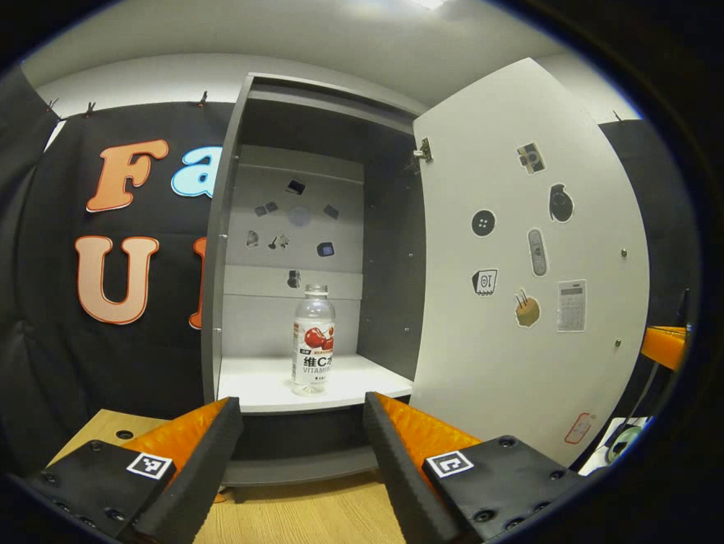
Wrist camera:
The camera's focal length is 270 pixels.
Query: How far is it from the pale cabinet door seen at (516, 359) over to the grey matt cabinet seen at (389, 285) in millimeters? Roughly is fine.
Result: Roughly 347 millimeters
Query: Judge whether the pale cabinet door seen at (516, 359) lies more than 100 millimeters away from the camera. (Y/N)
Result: Y
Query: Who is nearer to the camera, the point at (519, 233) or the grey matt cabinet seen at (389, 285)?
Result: The point at (519, 233)
